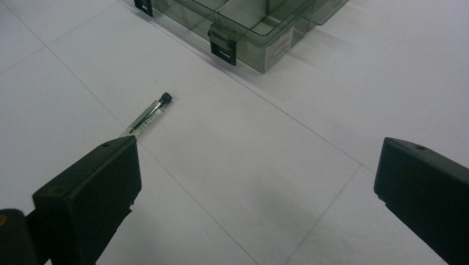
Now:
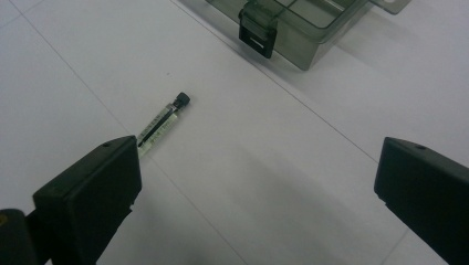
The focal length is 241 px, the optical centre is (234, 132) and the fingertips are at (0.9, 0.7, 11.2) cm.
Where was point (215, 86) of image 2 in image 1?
[192, 88]
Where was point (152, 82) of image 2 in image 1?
[143, 87]
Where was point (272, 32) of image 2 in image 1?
[232, 43]
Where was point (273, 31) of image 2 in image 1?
[233, 43]
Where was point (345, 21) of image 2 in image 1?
[283, 31]
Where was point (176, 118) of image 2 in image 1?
[160, 112]
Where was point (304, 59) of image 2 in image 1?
[260, 63]
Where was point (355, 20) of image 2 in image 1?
[299, 34]
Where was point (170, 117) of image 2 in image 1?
[155, 111]
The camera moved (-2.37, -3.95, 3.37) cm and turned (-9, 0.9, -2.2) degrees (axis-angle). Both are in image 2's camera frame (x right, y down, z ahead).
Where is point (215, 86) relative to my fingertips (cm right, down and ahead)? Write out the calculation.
In image 1: (192, 88)
Lens distortion: small
With the camera's turn undone = (192, 88) rotated by (9, -0.9, 2.2) degrees = (189, 45)
Disparity in y = 45 − 86 = -41 px
Pixels from centre = 45 − 132 = -87 px
Depth = (focal length × move down − pixels from centre × move ahead) ÷ disparity = (241 × (-3.95) − (-87) × 3.37) ÷ (-41) = (-951.95 − (-293.19)) ÷ (-41) = -658.76 ÷ (-41) = 16.1 cm
Right of the camera = (x − centre x) × depth ÷ focal length = (215 − 234) × 16.1 ÷ 241 = -1.3 cm
Down from the camera = (y − centre y) × depth ÷ focal length = (86 − 132) × 16.1 ÷ 241 = -3.1 cm
Offset = (right, down, depth) − fingertips = (-1.3, -3.1, 16.1) − (0.9, 0.7, 11.2) = (-2.2, -3.8, 4.9) cm
Would the fingertips close on that exact spot? no
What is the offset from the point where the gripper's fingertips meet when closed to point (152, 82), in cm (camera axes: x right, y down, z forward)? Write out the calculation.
In image 1: (143, 87)
Lens distortion: small
With the camera's turn undone = (143, 87) rotated by (9, -0.9, 2.2) degrees = (137, 42)
Disparity in y = 42 − 82 = -40 px
Pixels from centre = 42 − 132 = -90 px
Depth = (focal length × move down − pixels from centre × move ahead) ÷ disparity = (241 × (-3.95) − (-90) × 3.37) ÷ (-40) = (-951.95 − (-303.3)) ÷ (-40) = -648.65 ÷ (-40) = 16.2 cm
Right of the camera = (x − centre x) × depth ÷ focal length = (152 − 234) × 16.2 ÷ 241 = -5.5 cm
Down from the camera = (y − centre y) × depth ÷ focal length = (82 − 132) × 16.2 ÷ 241 = -3.4 cm
Offset = (right, down, depth) − fingertips = (-5.5, -3.4, 16.2) − (0.9, 0.7, 11.2) = (-6.4, -4.1, 5.0) cm
Would the fingertips close on that exact spot? no
